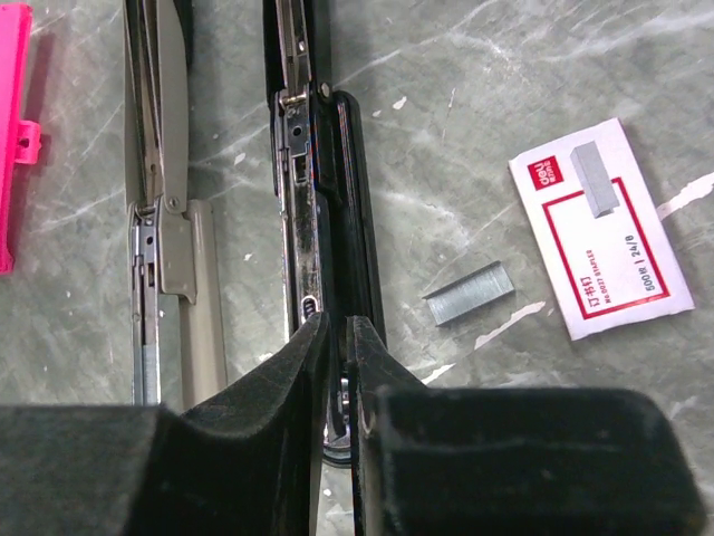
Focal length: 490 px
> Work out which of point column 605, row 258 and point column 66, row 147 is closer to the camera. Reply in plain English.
Out of point column 605, row 258 and point column 66, row 147, closest to the camera is point column 605, row 258.
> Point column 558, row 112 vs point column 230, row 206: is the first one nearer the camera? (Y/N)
Y.
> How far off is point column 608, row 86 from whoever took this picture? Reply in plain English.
The picture puts point column 608, row 86 at a depth of 0.177 metres.
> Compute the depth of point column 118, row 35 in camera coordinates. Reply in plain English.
The distance from the camera to point column 118, row 35 is 0.276 metres.
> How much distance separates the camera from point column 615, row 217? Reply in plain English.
The camera's distance to point column 615, row 217 comes out to 0.162 metres.
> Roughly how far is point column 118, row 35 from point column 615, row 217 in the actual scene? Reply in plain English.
The distance separating point column 118, row 35 and point column 615, row 217 is roughly 0.278 metres.
